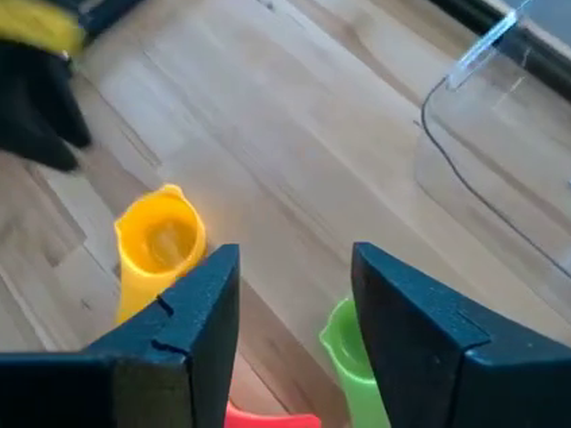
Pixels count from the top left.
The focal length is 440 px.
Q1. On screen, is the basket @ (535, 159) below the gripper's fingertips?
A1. no

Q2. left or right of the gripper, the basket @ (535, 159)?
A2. right

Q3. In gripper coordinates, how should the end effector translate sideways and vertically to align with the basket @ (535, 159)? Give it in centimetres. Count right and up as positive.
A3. 22.5, -5.5

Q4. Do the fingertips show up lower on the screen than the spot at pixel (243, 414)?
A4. no

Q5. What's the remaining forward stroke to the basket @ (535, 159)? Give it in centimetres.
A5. 26.3

